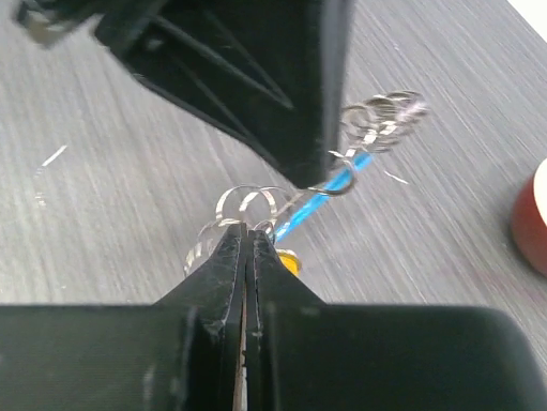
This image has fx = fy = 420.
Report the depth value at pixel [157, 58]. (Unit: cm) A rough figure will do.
12 cm

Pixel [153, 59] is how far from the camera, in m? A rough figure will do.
0.12 m

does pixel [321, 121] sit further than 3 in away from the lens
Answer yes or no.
yes

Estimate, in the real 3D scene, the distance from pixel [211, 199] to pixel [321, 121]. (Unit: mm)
219 mm

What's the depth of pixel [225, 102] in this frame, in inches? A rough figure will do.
5 in

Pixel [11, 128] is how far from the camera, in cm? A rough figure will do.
32 cm

